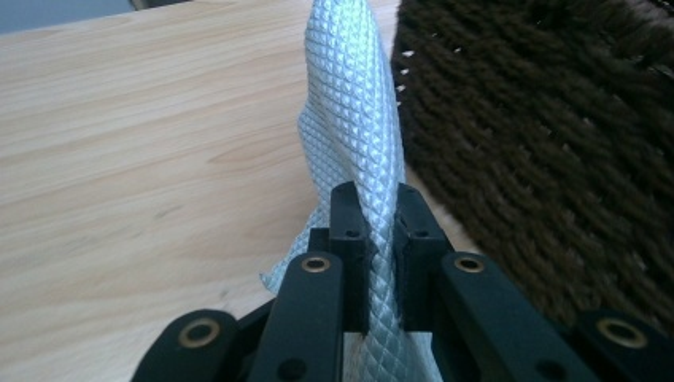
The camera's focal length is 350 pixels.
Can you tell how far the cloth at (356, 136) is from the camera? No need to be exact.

Approximately 4 in.

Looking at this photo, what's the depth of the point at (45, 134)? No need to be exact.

8 in or so.

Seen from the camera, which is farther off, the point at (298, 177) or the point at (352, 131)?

The point at (298, 177) is the more distant one.

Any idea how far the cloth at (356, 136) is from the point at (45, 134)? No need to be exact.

approx 9 in

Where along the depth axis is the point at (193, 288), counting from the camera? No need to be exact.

About 6 in from the camera.

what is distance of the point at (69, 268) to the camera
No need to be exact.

About 7 in from the camera.

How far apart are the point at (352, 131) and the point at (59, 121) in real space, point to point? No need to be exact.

They're about 9 in apart.

